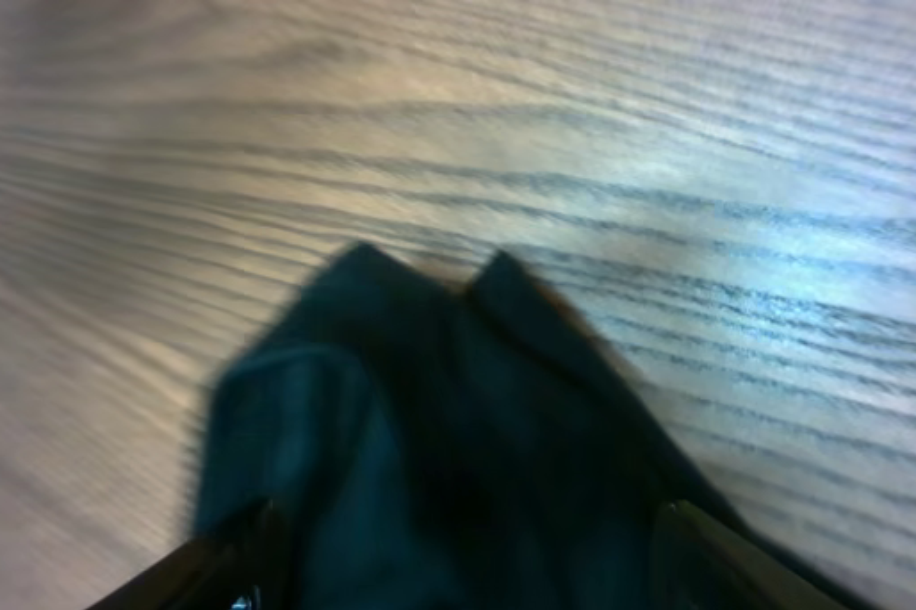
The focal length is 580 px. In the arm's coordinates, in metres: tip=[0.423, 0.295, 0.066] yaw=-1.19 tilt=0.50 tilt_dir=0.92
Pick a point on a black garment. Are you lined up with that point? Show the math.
Black garment: pixel (469, 469)
Where the gripper would land: (536, 441)
Offset right in the image ≈ -0.019 m
Offset up in the image ≈ -0.009 m
Image right, in the arm's axes = (cos(yaw), sin(yaw)) = (cos(-1.19), sin(-1.19)) = (0.372, -0.928)
Image up, in the arm's axes = (-sin(yaw), cos(yaw)) = (0.928, 0.372)
Move = offset right × image right + offset up × image up = -0.019 × (0.372, -0.928) + (-0.009) × (0.928, 0.372) = (-0.015, 0.014) m
Target = tip + move = (0.423, 0.295) + (-0.015, 0.014) = (0.408, 0.309) m
Distance to move = √((-0.015)² + 0.014²) = 0.021 m
Lined up (within 0.02 m)? 0.021 ≥ 0.02, so no
